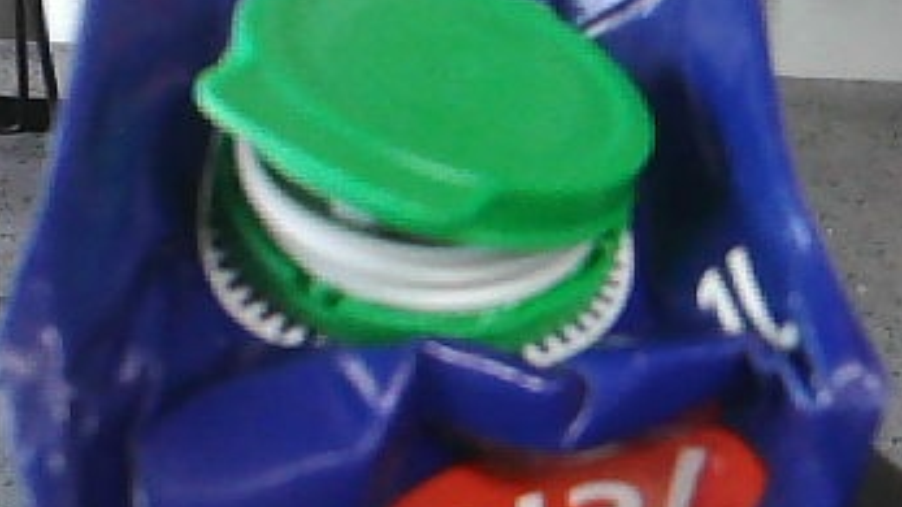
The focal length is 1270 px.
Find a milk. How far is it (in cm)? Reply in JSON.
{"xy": [443, 422], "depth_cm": 7.2}
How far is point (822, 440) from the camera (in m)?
0.073
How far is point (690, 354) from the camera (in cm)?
7.5
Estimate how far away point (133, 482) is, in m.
0.065
